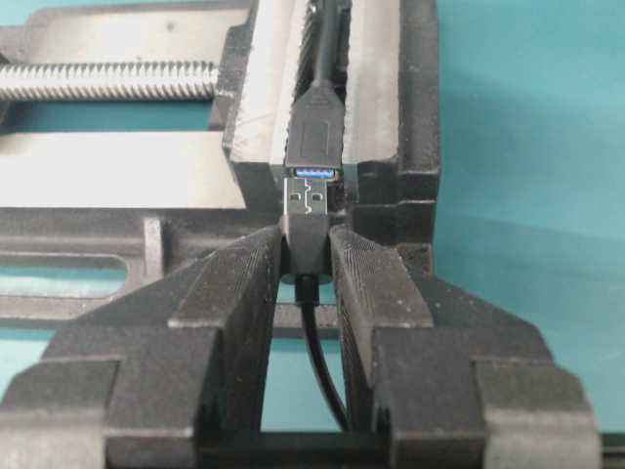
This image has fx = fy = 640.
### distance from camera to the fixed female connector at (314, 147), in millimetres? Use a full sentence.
The range from the camera to the fixed female connector at (314, 147) is 203 millimetres.

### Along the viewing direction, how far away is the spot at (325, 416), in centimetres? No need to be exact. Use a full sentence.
The spot at (325, 416) lies at roughly 20 centimetres from the camera.

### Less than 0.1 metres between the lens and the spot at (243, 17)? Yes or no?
No

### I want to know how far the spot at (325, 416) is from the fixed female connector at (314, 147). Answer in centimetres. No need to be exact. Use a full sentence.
The vector from the spot at (325, 416) to the fixed female connector at (314, 147) has a length of 9 centimetres.

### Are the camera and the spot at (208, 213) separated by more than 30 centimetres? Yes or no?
No

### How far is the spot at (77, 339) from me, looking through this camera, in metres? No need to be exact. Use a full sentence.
The camera sees the spot at (77, 339) at a depth of 0.08 metres.

